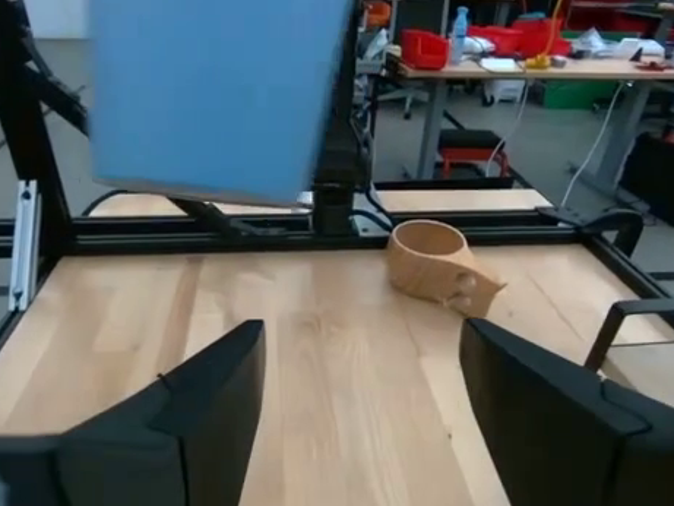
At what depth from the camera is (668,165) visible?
2.639 m

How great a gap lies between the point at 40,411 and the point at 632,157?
3.252m

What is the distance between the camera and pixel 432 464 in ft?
1.242

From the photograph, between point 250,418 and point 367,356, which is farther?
point 367,356

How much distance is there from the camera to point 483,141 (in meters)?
2.699

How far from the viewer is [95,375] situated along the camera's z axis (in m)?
0.434

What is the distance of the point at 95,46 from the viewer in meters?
0.112

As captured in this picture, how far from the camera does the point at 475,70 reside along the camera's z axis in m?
2.146

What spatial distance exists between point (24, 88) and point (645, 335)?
72.6 cm

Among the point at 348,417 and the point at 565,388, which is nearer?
the point at 565,388

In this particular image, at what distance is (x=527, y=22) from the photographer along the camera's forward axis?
2.474 meters

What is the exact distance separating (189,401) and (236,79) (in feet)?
0.246

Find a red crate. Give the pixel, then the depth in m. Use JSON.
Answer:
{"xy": [426, 50], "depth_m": 2.129}

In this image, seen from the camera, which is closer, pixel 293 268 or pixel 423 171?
pixel 293 268

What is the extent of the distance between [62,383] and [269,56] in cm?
43.0

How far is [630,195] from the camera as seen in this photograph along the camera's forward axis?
2854mm

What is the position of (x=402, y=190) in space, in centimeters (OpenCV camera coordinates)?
(11.0, -10.5, 80.7)

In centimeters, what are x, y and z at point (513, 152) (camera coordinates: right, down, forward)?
(127.1, -72.2, 346.1)
